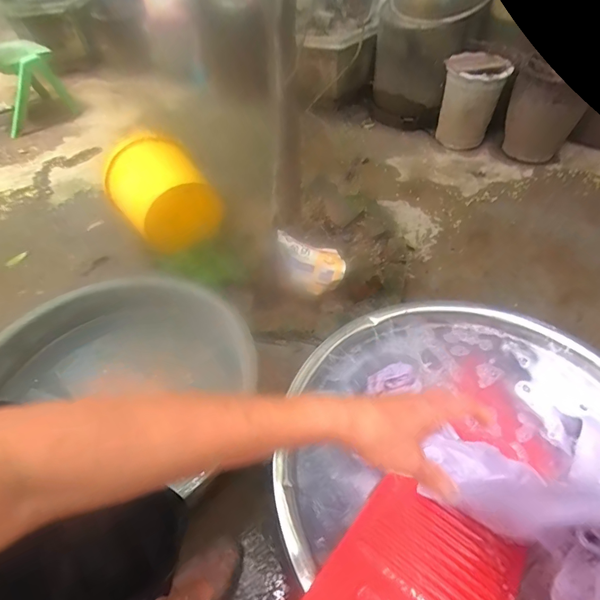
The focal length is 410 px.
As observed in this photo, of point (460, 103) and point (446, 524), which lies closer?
point (446, 524)

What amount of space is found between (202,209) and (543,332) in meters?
0.887

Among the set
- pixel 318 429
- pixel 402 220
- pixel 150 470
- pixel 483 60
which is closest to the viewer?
pixel 150 470

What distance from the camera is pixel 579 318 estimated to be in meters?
1.017

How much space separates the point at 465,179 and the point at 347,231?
53.0cm

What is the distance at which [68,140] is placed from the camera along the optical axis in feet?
4.943

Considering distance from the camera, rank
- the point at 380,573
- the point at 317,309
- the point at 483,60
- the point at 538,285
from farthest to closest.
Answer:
the point at 483,60 → the point at 538,285 → the point at 317,309 → the point at 380,573

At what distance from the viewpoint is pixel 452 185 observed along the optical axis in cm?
139.9

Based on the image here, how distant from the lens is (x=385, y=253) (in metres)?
1.139

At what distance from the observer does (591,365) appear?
0.735m

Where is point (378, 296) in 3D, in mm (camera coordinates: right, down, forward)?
(192, -10, 1005)

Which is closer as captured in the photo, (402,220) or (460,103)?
(402,220)

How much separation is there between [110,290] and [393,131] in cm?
124.9

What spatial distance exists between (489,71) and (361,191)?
1.840ft

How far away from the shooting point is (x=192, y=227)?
1191mm

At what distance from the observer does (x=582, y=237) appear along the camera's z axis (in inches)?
48.26

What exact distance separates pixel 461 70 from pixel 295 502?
53.86 inches

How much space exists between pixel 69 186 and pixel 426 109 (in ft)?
4.418

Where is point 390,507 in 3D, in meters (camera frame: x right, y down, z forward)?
(0.123, 0.284, 0.562)

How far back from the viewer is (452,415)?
1.173 ft

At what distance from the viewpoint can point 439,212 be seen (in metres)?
1.305

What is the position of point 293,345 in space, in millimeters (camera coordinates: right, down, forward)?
(-15, 105, 951)

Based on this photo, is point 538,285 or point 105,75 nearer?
point 538,285
